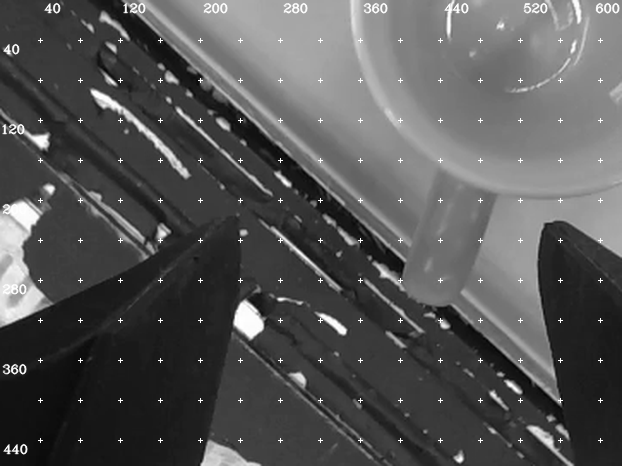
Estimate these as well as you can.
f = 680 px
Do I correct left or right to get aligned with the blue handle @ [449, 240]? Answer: right
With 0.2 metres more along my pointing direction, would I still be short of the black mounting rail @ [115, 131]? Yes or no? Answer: No
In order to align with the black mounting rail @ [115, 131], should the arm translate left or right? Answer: left
